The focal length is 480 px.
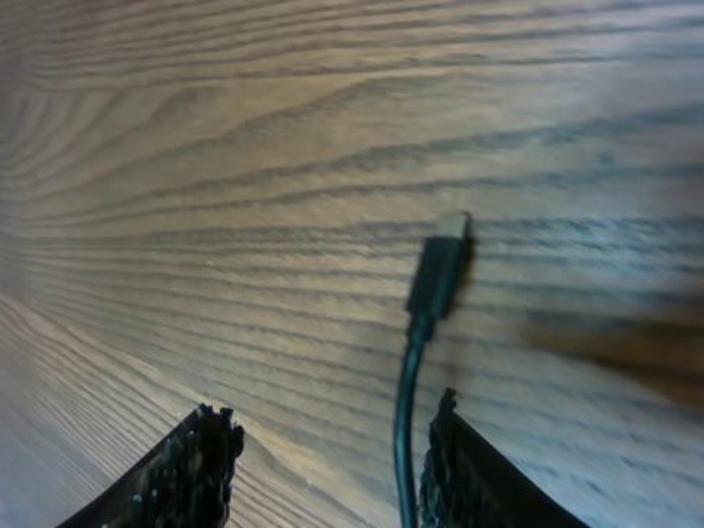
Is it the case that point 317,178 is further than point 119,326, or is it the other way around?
point 119,326

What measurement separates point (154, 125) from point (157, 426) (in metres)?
0.133

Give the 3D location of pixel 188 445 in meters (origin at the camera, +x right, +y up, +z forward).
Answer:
(-0.026, -0.028, 0.074)

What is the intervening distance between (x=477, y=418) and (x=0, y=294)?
316 mm

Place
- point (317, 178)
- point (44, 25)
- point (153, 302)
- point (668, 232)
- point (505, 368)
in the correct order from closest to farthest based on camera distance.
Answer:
point (668, 232)
point (505, 368)
point (317, 178)
point (153, 302)
point (44, 25)

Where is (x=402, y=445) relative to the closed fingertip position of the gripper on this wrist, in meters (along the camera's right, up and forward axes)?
(0.018, -0.016, 0.038)

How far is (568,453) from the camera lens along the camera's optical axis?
11.6 cm

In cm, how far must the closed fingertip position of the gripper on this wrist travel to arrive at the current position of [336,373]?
5.8

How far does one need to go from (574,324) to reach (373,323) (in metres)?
0.055

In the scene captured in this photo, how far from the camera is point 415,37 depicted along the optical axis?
0.416 ft

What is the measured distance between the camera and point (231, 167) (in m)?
0.170

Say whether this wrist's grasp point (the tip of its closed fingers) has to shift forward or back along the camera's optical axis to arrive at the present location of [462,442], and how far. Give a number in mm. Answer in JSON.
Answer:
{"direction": "back", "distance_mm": 17}

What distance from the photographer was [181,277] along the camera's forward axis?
193 mm

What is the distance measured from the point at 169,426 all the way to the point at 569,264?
7.00 inches

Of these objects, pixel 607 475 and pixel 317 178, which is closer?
pixel 607 475

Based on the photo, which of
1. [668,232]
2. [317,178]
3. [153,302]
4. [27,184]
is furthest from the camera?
[27,184]

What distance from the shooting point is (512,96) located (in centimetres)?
11.5

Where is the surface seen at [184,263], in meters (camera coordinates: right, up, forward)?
(-0.068, 0.000, 0.190)

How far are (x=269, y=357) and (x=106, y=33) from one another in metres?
0.162

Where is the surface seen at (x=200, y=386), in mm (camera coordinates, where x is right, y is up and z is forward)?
(-62, -50, 193)

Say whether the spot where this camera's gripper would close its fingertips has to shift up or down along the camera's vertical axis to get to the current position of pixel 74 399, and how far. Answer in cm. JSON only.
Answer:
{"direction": "down", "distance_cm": 4.1}

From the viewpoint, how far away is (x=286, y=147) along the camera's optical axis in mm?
155

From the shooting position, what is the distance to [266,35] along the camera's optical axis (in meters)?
0.155

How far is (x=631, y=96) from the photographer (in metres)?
0.102

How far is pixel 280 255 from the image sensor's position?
0.528 feet

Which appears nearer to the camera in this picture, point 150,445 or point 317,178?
point 317,178

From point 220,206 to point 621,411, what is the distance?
0.139 m
